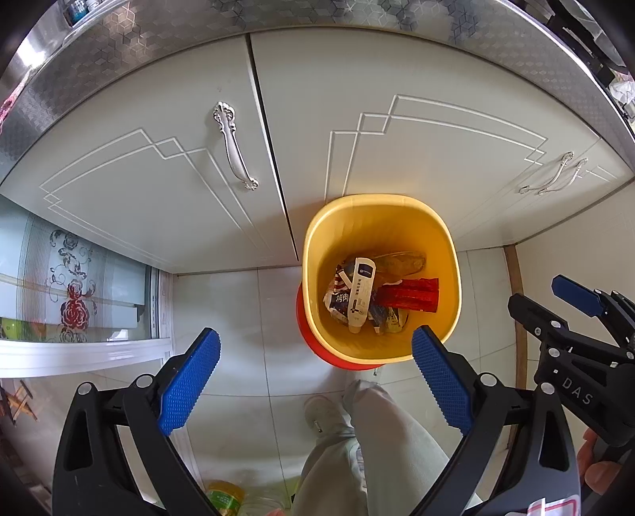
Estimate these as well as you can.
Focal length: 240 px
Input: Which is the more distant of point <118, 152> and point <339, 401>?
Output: point <339, 401>
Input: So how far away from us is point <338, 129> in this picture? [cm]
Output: roughly 19.8cm
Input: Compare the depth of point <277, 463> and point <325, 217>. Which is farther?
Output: point <277, 463>
